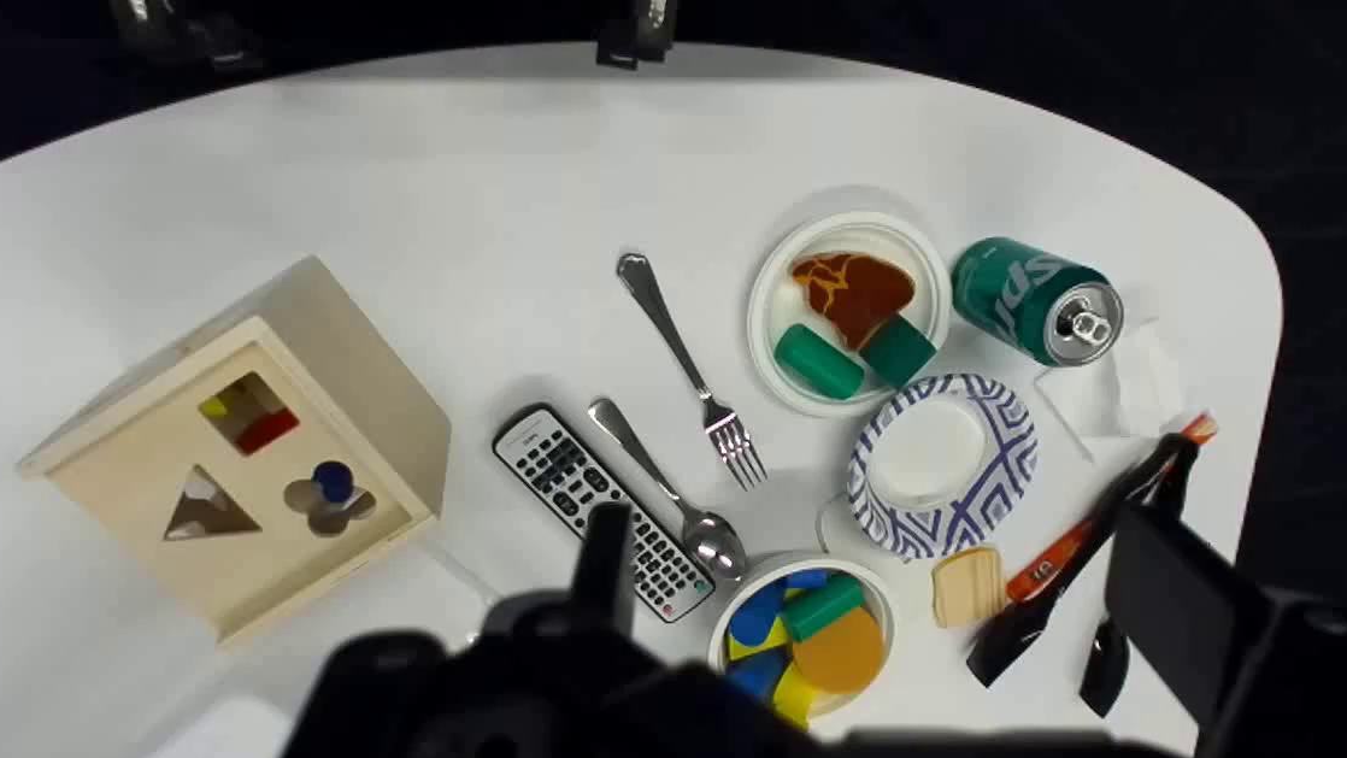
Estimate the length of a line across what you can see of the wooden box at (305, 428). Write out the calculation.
Physical size ≈ 18.2 cm
Endpoints: (127, 550), (403, 362)
Apparent size = sqrt((403 - 127)^2 + (550 - 362)^2) = 334 px
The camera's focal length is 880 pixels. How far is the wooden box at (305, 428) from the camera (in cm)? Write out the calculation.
Distance = focal length * physical size / apparent size = 880 * 18.2 / 334 = 48.0 cm
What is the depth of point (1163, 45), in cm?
140.6
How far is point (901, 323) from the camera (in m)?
0.61
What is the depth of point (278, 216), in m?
0.53
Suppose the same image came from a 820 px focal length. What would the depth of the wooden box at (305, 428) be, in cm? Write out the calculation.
Distance = focal length * physical size / apparent size = 820 * 18.2 / 334 = 44.7 cm
